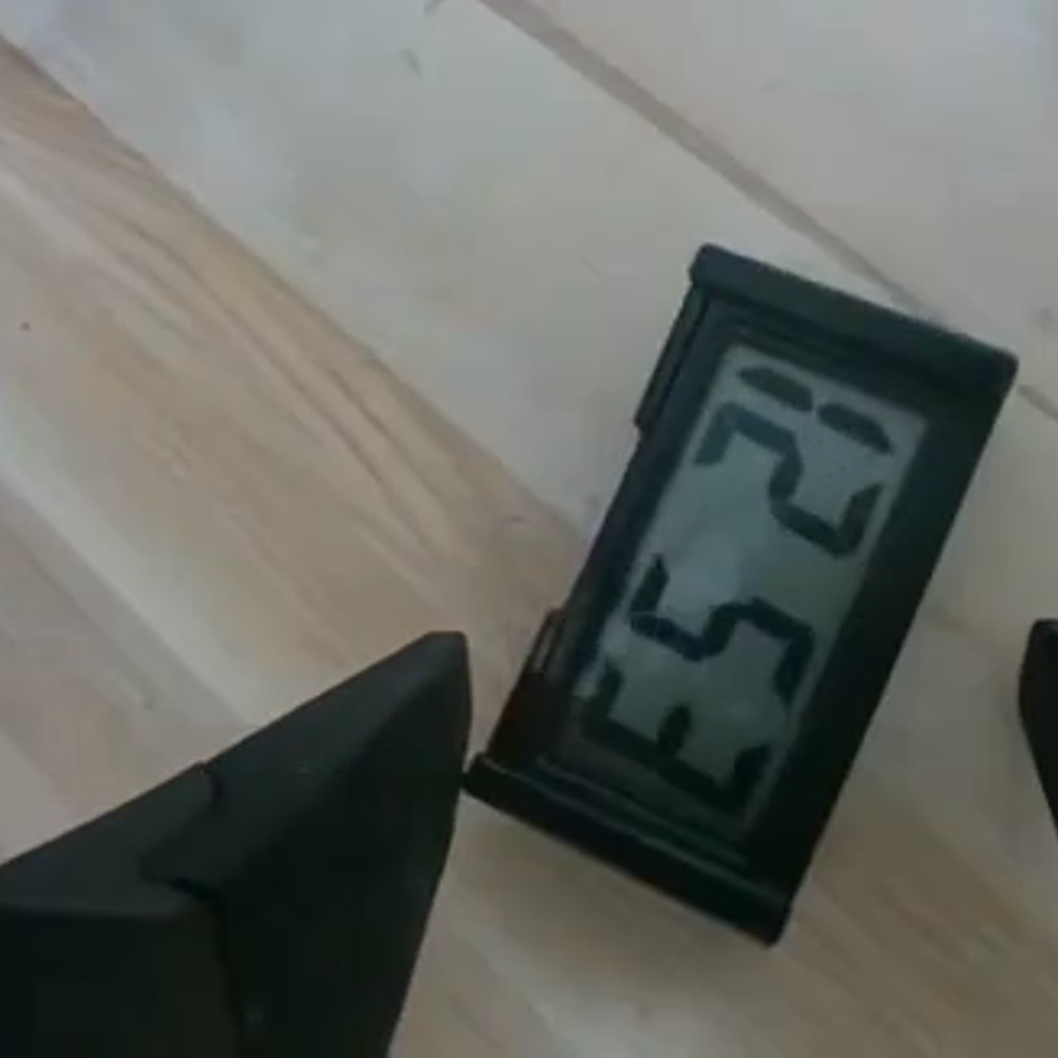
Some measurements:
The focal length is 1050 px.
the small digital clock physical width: 3 centimetres
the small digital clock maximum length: 6 centimetres
